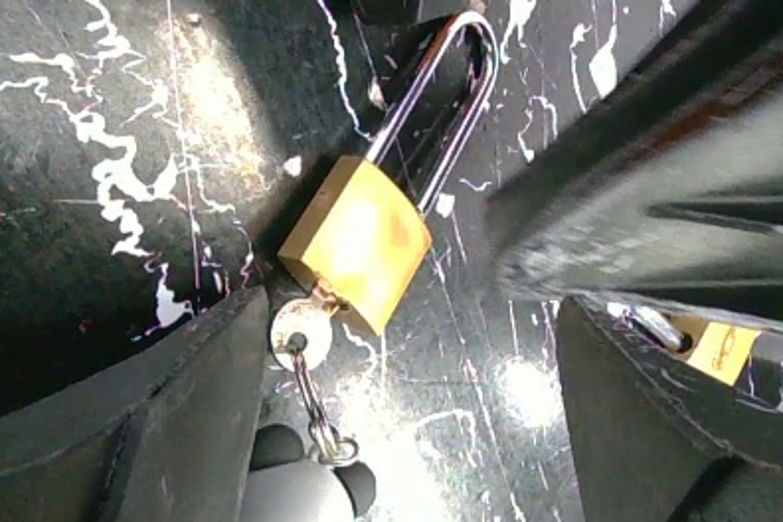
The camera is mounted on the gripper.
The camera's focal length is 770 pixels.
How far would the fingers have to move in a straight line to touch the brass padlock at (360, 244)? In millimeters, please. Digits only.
17
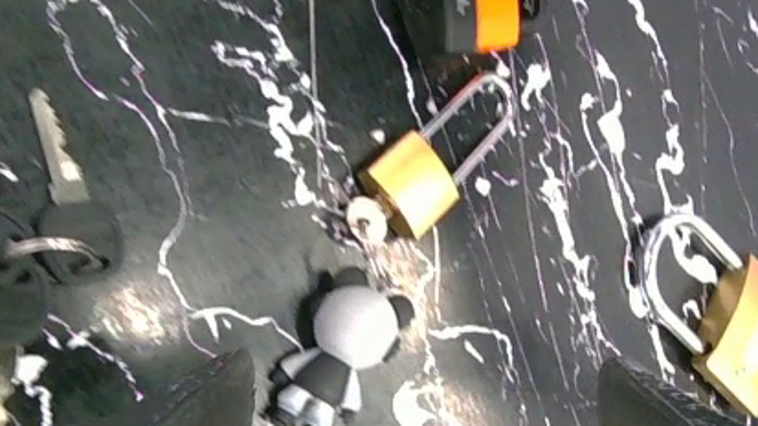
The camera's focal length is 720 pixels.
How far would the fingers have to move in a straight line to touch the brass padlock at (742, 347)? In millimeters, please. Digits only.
248
